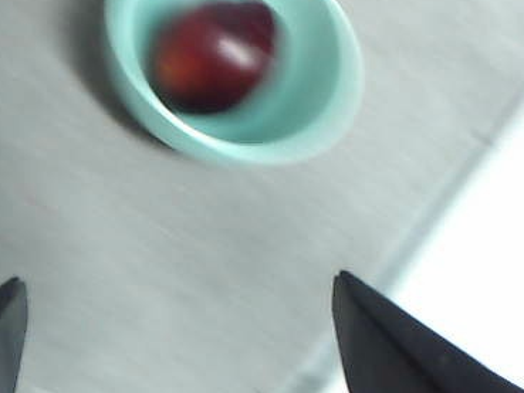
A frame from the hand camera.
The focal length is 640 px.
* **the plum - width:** 6 cm.
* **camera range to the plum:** 30 cm.
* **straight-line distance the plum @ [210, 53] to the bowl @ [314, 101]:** 6 cm.
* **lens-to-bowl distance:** 32 cm.
